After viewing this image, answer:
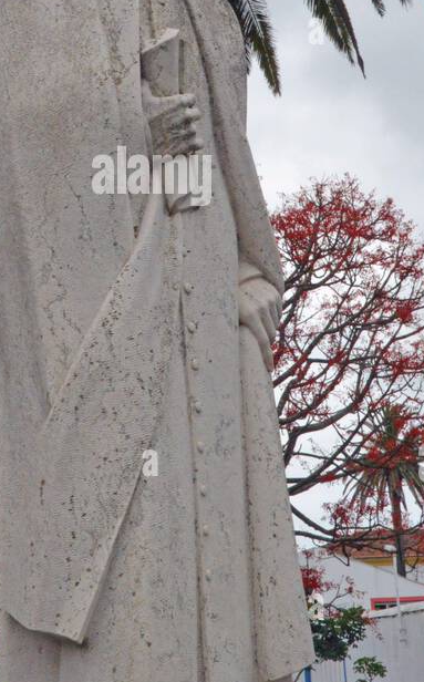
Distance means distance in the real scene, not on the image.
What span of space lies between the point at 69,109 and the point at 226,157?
583mm

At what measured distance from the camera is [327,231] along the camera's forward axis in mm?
20161

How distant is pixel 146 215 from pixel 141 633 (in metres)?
1.22

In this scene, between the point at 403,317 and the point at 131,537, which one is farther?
the point at 403,317

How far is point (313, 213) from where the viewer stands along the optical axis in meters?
20.4

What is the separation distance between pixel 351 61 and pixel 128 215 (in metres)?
11.2

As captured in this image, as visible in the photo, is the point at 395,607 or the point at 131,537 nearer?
the point at 131,537

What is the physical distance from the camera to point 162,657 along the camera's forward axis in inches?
176

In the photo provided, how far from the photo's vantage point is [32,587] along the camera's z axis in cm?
457

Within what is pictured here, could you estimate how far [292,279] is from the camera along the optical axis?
1992cm

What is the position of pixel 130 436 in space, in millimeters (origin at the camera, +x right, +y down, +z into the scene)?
(-226, 263, 4601)

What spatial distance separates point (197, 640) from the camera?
4579 mm

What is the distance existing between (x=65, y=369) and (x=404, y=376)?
15.4 meters

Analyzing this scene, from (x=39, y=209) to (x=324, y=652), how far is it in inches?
1226

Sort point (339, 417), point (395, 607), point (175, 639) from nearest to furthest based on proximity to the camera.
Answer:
point (175, 639) → point (339, 417) → point (395, 607)

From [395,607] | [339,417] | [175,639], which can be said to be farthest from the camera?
[395,607]

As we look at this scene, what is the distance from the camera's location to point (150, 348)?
469cm

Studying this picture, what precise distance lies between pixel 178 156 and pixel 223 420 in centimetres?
82

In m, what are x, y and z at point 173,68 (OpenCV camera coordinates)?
(-0.12, -0.85, 5.13)

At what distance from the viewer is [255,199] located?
529 cm

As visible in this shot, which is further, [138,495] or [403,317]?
[403,317]

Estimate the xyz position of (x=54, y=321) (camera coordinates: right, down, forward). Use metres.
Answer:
(-0.45, -0.06, 4.76)

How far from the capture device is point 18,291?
16.0ft
